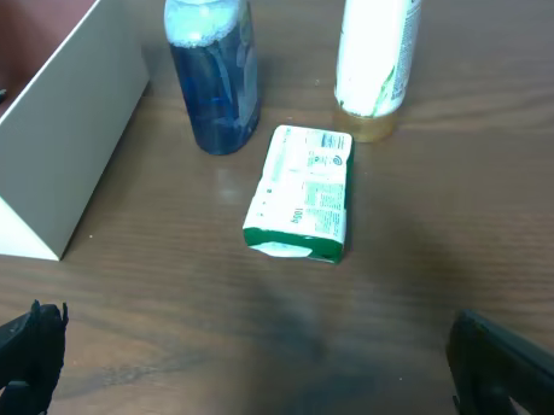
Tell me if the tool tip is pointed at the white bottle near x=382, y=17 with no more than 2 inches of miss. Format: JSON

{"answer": false}

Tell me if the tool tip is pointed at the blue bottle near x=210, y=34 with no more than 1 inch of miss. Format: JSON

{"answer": false}

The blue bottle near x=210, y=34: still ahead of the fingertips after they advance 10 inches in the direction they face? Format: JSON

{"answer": false}

